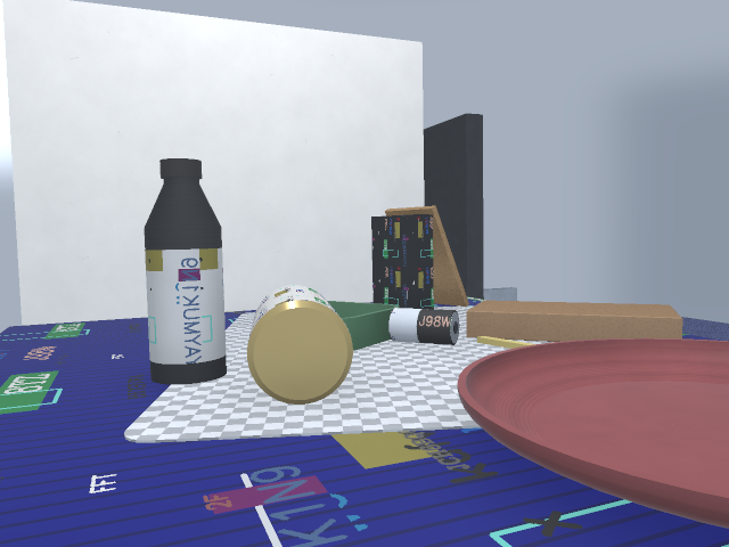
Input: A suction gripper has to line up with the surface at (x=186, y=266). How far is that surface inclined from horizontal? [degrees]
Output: 90°
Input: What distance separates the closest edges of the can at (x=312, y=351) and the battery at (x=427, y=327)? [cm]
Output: 9.1 centimeters
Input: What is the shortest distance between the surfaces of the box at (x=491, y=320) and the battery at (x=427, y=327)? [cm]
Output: 2.3 centimeters
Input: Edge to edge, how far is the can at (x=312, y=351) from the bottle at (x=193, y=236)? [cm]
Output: 2.1 centimeters
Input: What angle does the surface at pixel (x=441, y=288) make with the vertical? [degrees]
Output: 27°
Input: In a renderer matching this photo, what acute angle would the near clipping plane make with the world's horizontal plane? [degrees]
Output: 86°
